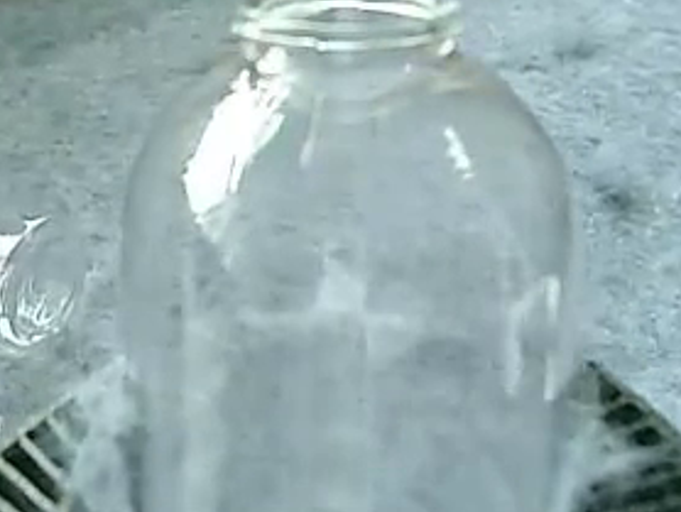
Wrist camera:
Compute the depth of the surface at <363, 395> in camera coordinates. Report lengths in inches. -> 4.2 inches
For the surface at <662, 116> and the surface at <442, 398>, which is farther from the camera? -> The surface at <662, 116>
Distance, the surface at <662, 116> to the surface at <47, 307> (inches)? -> 9.7 inches
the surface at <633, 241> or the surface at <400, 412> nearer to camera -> The surface at <400, 412>
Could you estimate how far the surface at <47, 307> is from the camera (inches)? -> 12.3 inches
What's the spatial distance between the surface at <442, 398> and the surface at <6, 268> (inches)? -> 9.6 inches
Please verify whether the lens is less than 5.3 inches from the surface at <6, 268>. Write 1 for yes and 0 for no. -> 0
